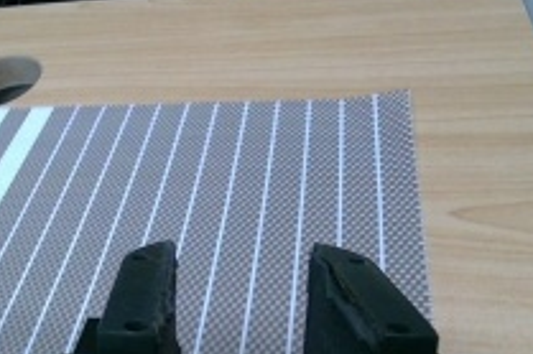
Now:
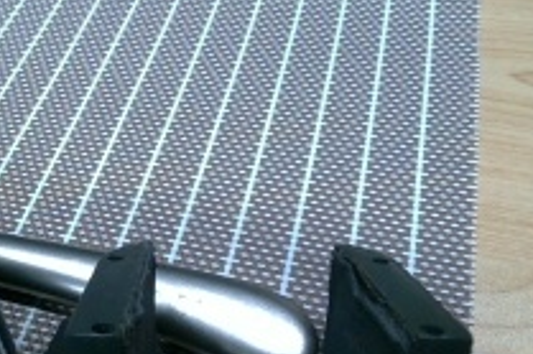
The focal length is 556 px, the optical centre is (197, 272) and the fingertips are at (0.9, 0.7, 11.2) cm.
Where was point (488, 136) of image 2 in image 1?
[436, 268]
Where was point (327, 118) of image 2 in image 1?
[304, 245]
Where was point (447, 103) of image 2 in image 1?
[399, 227]
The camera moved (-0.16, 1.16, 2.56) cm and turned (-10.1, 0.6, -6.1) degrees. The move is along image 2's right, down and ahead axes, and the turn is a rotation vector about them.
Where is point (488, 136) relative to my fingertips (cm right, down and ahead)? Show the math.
Same point in image 1: (436, 268)
Lens distortion: small
With the camera's turn undone = (436, 268) rotated by (10.1, -0.6, 6.1) degrees = (436, 195)
Shift in y = 195 - 136 = 59 px
Pixels from centre = 195 - 272 = -77 px
Depth = (focal length × move down - pixels from centre × move ahead) / shift = (556 × 1.16 - (-77) × 2.56) / 59 = (644.96 - (-197.12)) / 59 = 842.08 / 59 = 14.3 cm
Right of the camera = (x - centre x) × depth / focal length = (488 - 197) × 14.3 / 556 = 7.5 cm
Down from the camera = (y - centre y) × depth / focal length = (136 - 272) × 14.3 / 556 = -3.5 cm
From the fingertips = (right, down, depth) - fingertips = (7.5, -3.5, 14.3) - (0.9, 0.7, 11.2) = (6.6, -4.2, 3.1) cm
Between the fingers? no
